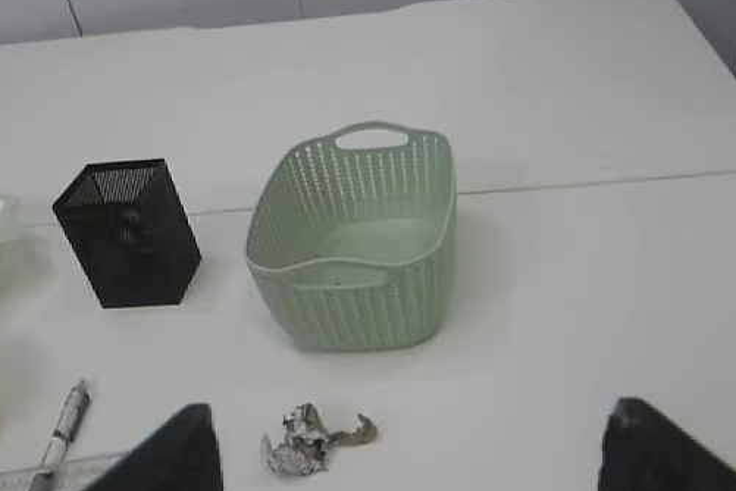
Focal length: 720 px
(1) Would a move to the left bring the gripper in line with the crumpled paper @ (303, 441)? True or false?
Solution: true
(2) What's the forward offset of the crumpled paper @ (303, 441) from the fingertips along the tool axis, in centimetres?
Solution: roughly 28.8cm
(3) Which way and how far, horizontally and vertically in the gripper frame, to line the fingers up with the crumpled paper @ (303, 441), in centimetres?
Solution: left 6.4cm and down 22.6cm
